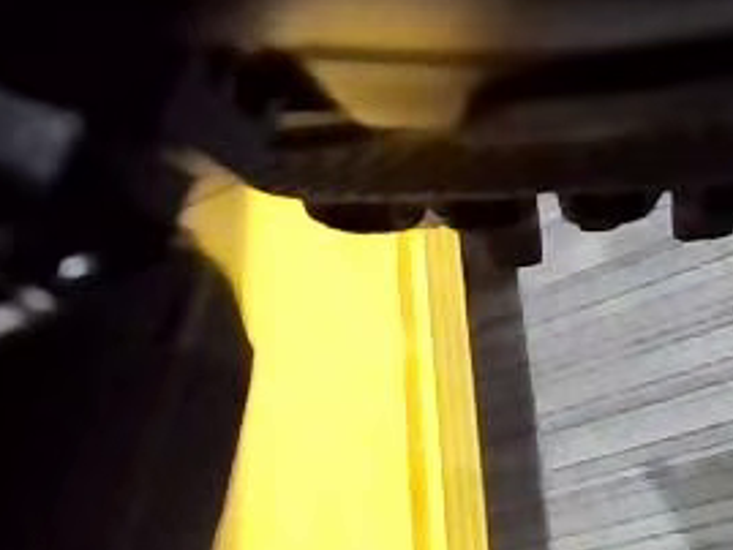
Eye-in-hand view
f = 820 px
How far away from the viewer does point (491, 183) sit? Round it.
0.08 m
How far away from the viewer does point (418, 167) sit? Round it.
0.08 m
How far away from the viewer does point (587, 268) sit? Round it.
0.73 m
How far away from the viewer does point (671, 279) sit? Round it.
0.67 m
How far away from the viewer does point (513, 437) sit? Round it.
0.72 m
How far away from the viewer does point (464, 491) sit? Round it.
0.50 m
